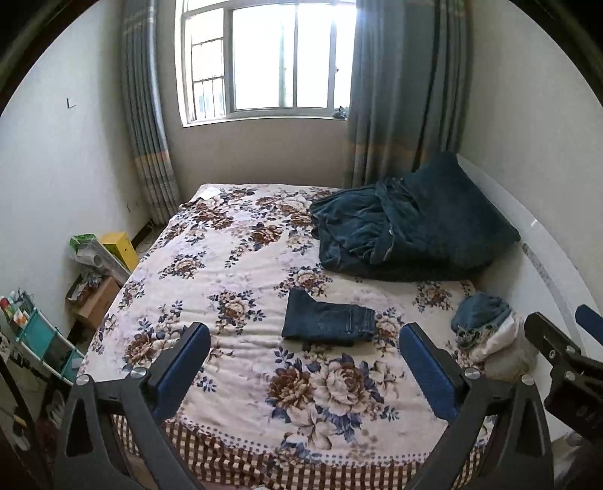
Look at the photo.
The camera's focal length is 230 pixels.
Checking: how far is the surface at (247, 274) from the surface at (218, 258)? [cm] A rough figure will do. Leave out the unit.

20

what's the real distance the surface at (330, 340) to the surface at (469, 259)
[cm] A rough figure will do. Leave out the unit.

76

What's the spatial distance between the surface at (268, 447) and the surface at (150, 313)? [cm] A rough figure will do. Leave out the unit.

73

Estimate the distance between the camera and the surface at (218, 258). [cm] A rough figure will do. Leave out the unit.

110

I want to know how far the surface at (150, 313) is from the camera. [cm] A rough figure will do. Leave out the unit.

83

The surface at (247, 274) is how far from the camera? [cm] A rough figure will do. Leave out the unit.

103

